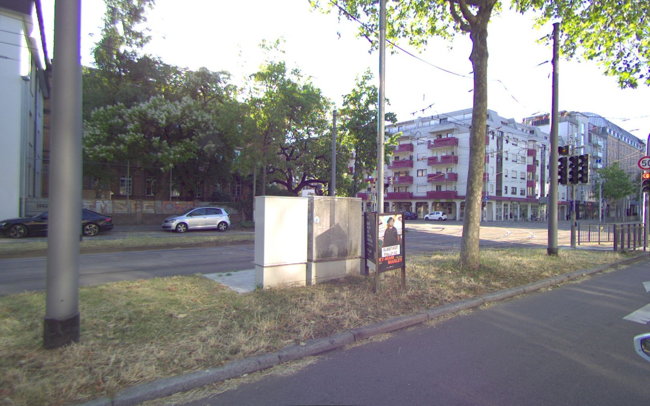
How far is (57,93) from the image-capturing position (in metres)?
3.02

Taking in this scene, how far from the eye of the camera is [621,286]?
638 centimetres

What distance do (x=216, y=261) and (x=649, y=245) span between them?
16528 mm

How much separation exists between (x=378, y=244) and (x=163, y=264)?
614cm

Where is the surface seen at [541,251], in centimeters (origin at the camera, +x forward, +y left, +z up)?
(988, -634, -132)

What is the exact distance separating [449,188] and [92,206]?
156 ft

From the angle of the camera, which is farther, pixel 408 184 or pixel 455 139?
pixel 408 184

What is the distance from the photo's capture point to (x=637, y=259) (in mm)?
9979

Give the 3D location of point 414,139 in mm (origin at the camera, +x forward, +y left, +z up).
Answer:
(60000, -15625, 11357)

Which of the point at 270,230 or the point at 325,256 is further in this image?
the point at 325,256

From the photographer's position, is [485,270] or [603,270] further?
[603,270]

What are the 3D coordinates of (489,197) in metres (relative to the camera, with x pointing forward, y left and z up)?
(54.14, -26.30, 1.33)

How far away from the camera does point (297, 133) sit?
25498 mm

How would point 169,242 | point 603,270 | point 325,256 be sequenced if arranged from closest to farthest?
point 325,256 < point 603,270 < point 169,242

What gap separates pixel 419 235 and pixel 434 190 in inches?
1572

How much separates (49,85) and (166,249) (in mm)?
9081

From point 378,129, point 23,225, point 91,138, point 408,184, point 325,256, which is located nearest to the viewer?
point 378,129

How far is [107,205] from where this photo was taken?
2270 centimetres

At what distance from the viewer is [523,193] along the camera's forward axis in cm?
6172

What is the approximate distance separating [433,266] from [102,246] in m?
10.4

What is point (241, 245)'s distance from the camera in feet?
41.6

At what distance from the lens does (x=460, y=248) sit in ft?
23.2

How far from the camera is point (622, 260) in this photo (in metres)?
9.66
